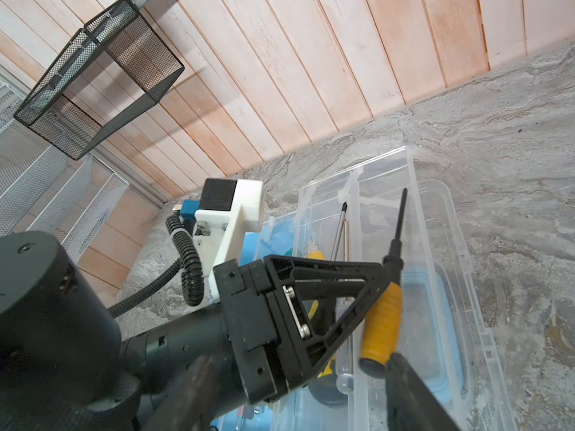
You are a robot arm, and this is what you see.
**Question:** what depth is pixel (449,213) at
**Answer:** Around 36.1 cm.

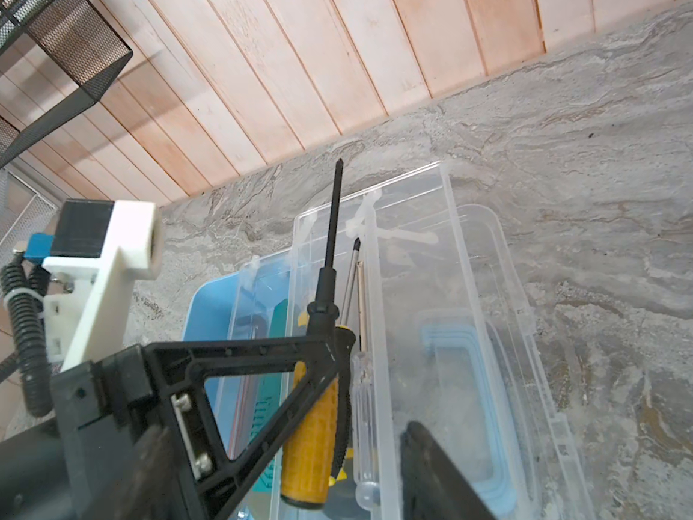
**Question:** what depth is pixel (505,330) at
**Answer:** Around 35.6 cm.

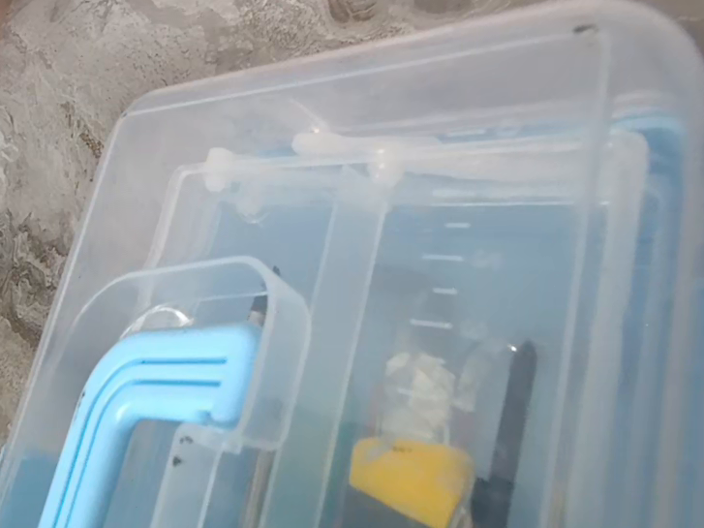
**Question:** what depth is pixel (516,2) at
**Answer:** Around 27.8 cm.

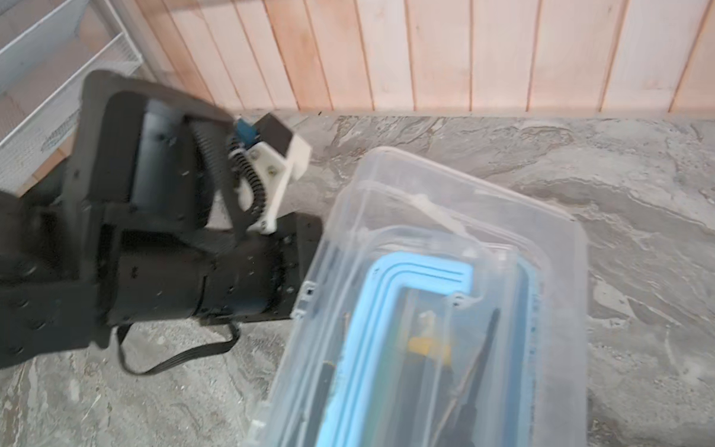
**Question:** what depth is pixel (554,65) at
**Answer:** Around 50.2 cm.

